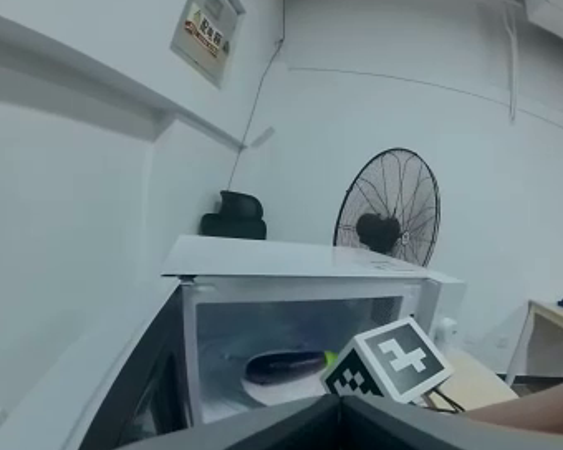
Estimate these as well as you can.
Along the viewing direction, how far away is the spot at (487, 182)?
approximately 1.36 m
What's farther from the viewpoint: the spot at (454, 105) or the spot at (144, 139)?
the spot at (454, 105)
Give me the depth of the spot at (517, 121).
approximately 1.28 m
Along the viewing direction, how far away is the spot at (540, 174)?
approximately 1.23 m
